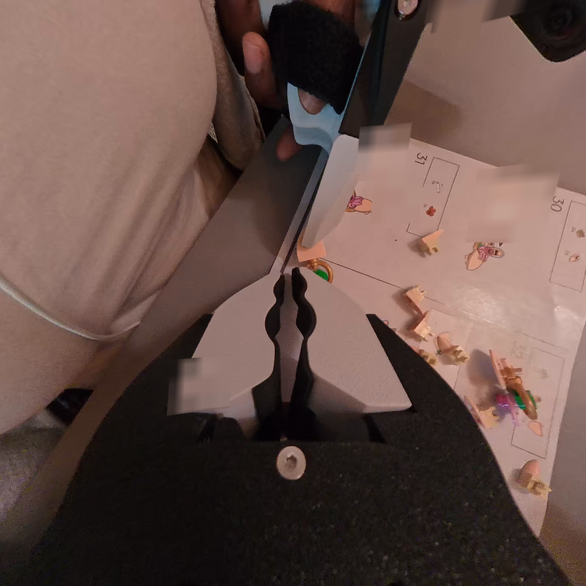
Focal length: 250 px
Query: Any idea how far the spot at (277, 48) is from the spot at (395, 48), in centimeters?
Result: 5.1
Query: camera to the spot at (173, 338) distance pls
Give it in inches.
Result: 5.8
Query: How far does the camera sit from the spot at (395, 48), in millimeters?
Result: 83
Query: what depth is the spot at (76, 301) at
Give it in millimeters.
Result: 100
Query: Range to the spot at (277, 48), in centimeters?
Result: 10.4
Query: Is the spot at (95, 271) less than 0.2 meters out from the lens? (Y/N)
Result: Y
